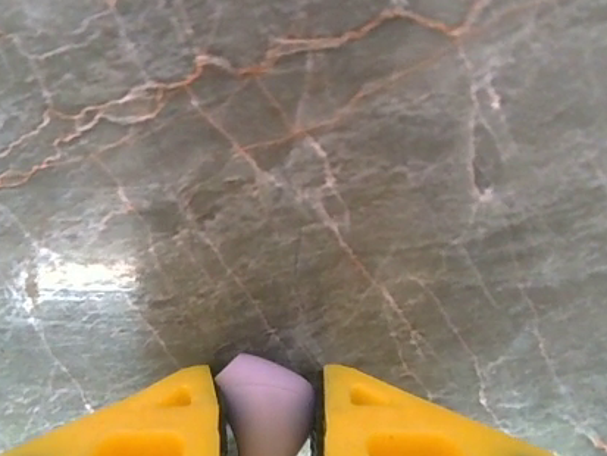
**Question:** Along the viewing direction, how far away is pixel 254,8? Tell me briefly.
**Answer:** 7.1 centimeters.

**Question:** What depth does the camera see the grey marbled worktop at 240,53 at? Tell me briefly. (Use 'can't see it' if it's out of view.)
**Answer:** About 7.4 centimeters from the camera.

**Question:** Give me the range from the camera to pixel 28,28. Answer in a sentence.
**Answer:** The camera is 7.2 centimeters from pixel 28,28.

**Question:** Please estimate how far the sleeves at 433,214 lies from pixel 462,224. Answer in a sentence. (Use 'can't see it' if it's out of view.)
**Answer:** can't see it

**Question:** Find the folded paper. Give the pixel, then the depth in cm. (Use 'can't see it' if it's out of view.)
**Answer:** can't see it

